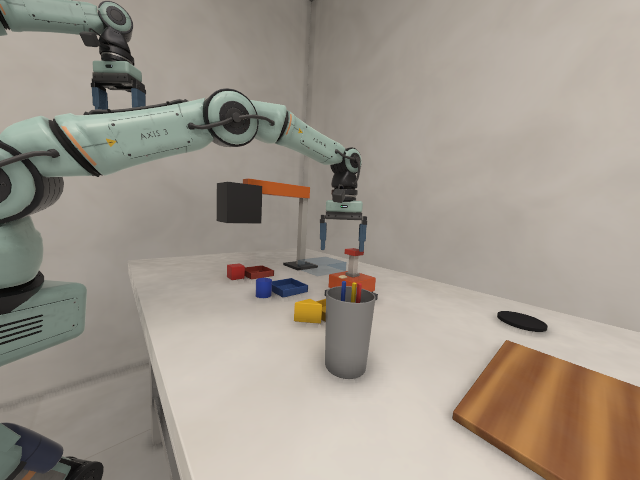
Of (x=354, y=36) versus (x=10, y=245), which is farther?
(x=354, y=36)

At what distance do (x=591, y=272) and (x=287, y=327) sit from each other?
3.641ft

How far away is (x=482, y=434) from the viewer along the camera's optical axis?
26.8 centimetres

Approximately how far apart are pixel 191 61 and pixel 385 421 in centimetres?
195.3

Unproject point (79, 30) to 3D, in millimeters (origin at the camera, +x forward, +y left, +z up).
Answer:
(560, 568, 495)

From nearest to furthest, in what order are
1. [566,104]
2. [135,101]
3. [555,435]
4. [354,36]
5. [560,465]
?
[560,465]
[555,435]
[135,101]
[566,104]
[354,36]

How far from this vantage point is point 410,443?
0.259m

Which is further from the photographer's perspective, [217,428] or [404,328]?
[404,328]

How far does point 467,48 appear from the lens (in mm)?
1121

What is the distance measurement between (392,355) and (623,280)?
98.0 cm

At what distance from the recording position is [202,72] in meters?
1.495

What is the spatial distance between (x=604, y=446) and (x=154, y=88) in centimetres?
198.2

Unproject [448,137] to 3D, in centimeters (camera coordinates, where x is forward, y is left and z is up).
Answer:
(119.8, -64.9, 51.7)

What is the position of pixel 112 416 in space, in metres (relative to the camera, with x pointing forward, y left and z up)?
(1.118, 0.978, -0.832)

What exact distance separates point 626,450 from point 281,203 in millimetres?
1933

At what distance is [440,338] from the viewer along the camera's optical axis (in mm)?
488

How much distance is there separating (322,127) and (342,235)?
88.5 centimetres

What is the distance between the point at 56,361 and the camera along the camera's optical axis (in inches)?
48.46

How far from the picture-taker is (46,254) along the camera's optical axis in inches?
45.68

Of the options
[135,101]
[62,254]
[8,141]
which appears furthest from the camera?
[62,254]

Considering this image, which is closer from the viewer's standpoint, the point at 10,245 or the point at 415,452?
the point at 415,452

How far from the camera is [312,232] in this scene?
2.036 metres

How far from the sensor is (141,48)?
1.292m
